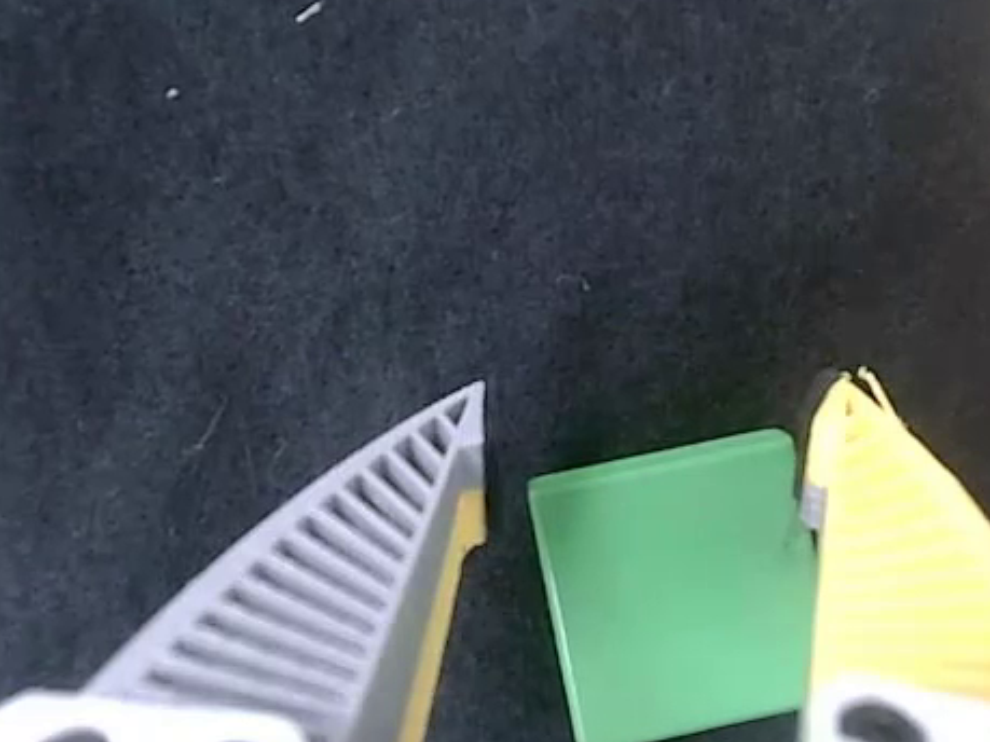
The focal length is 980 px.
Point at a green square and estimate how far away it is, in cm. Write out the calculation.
Pixel: (667, 581)
Opposite edges: (656, 453), (713, 728)
Apparent span = sqrt((713 - 656)^2 + (728 - 453)^2) = 281 px
Actual span ≈ 3.5 cm
Depth = focal length * actual span / apparent span = 980 * 3.5 / 281 = 12.2 cm
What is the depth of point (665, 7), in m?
0.131
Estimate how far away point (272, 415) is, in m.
0.136
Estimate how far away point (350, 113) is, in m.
0.134
